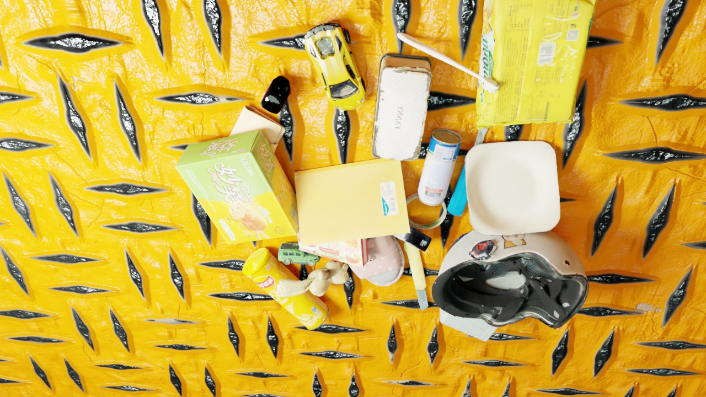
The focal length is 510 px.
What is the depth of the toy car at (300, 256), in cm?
106.3
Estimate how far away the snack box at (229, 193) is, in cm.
94.6
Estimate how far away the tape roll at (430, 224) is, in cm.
98.9
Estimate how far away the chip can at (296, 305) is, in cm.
111.1
